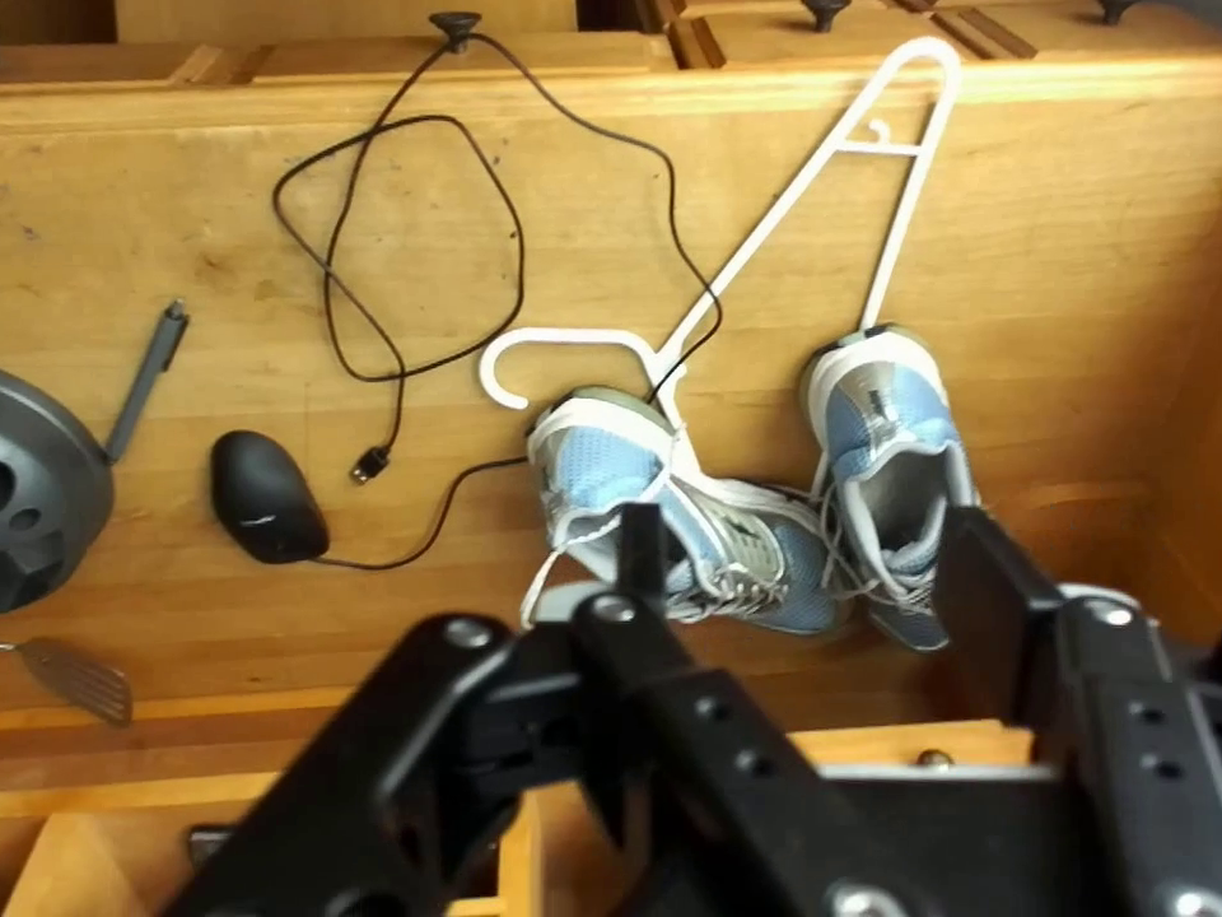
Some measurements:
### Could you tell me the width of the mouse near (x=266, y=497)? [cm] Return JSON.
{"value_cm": 6.1}

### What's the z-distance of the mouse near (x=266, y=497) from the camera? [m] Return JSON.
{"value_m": 0.603}

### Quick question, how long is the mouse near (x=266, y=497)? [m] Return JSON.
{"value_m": 0.100}

